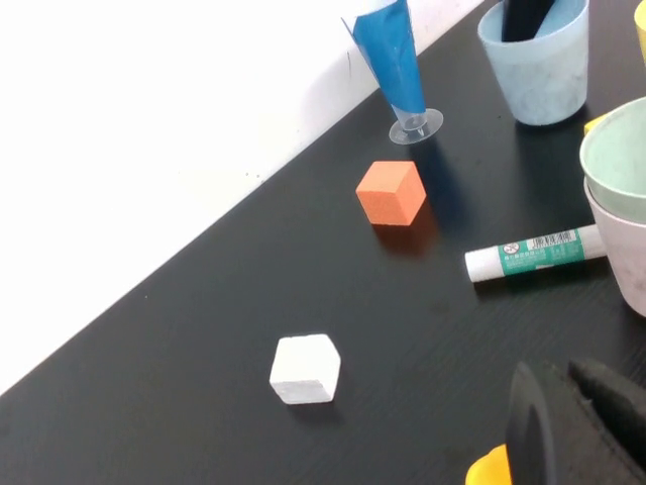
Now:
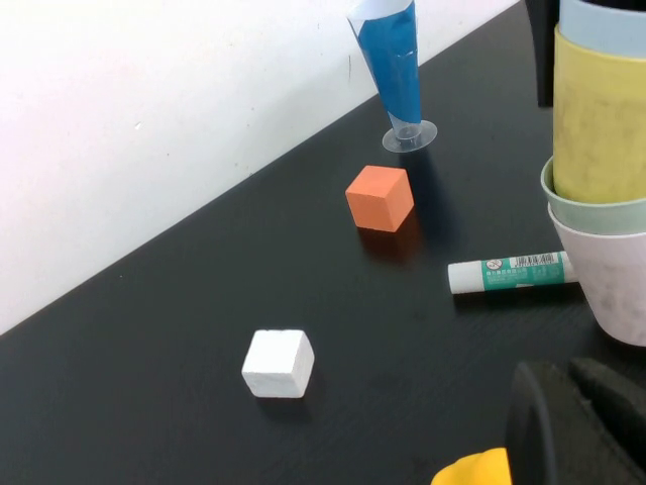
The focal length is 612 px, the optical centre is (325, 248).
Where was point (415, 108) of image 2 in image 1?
[418, 98]
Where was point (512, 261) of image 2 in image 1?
[529, 243]
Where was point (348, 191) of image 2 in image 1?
[359, 189]
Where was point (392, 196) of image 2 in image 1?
[402, 190]
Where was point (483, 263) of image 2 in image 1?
[500, 248]
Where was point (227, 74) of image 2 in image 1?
[228, 85]
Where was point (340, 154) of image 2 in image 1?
[349, 151]
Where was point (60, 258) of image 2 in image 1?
[85, 285]
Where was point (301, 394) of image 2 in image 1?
[330, 398]
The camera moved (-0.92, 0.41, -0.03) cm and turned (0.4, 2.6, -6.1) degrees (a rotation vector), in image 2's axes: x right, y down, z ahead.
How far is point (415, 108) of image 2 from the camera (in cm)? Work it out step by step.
In image 1: (418, 98)
Lens distortion: small
Without the rotation = (418, 98) rotated by (-0.4, -2.6, 6.1) degrees = (405, 113)
Shift in x = 405 − 415 = -10 px
Pixels from centre = 405 − 325 = 80 px
Depth = (focal length × move right − pixels from centre × move ahead) / shift = (612 × (-0.92) − 80 × (-0.03)) / (-10) = (-563.04 − (-2.4)) / (-10) = -560.64 / (-10) = 56.1 cm
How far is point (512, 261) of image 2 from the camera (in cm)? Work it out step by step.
In image 1: (529, 243)
Lens distortion: small
Without the rotation = (529, 243) rotated by (-0.4, -2.6, 6.1) degrees = (498, 267)
Shift in x = 498 − 512 = -14 px
Pixels from centre = 498 − 325 = 173 px
Depth = (focal length × move right − pixels from centre × move ahead) / shift = (612 × (-0.92) − 173 × (-0.03)) / (-14) = (-563.04 − (-5.19)) / (-14) = -557.85 / (-14) = 39.8 cm
